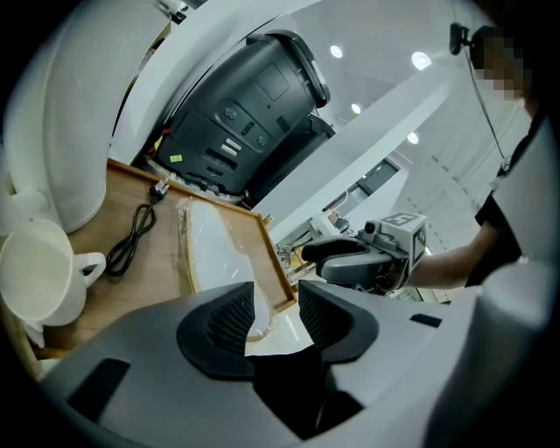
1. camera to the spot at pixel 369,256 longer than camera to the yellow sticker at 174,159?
no
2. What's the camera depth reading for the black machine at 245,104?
approx. 48.4 centimetres
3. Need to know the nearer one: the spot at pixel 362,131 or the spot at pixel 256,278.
the spot at pixel 256,278
